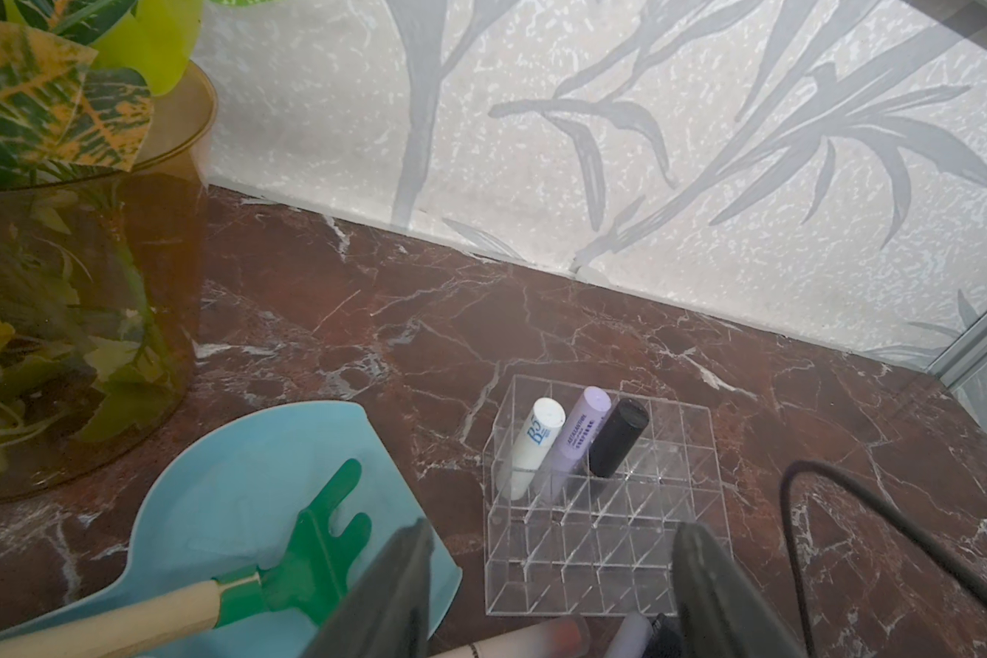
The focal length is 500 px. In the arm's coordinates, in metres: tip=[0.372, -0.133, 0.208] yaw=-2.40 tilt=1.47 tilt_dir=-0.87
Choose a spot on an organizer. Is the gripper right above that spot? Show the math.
Organizer: at (575, 543)
Where the gripper would land: below the image
Gap right in the image ≈ 0.092 m
Gap up in the image ≈ 0.119 m
Image right, in the arm's axes = (cos(yaw), sin(yaw)) = (cos(-2.40), sin(-2.40)) = (-0.737, -0.675)
Image up, in the arm's axes = (-sin(yaw), cos(yaw)) = (0.675, -0.737)
Move = gap right × image right + gap up × image up = 0.092 × (-0.737, -0.675) + 0.119 × (0.675, -0.737) = (0.013, -0.150) m
New position = tip + move = (0.372, -0.133) + (0.013, -0.150) = (0.385, -0.283) m
Distance to move = √(0.013² + (-0.150)²) = 0.151 m
Lined up (within 0.02 m)? 0.151 ≥ 0.02, so no
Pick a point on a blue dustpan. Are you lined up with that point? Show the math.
Blue dustpan: at (225, 500)
Where the gripper would land: below the image
Gap right in the image ≈ -0.104 m
Gap up in the image ≈ 0.103 m
Image right, in the arm's axes = (cos(yaw), sin(yaw)) = (cos(-2.40), sin(-2.40)) = (-0.737, -0.675)
Image up, in the arm's axes = (-sin(yaw), cos(yaw)) = (0.675, -0.737)
Move = gap right × image right + gap up × image up = -0.104 × (-0.737, -0.675) + 0.103 × (0.675, -0.737) = (0.146, -0.006) m
New position = tip + move = (0.372, -0.133) + (0.146, -0.006) = (0.518, -0.139) m
Distance to move = √(0.146² + (-0.006)²) = 0.146 m
Lined up (within 0.02 m)? 0.146 ≥ 0.02, so no
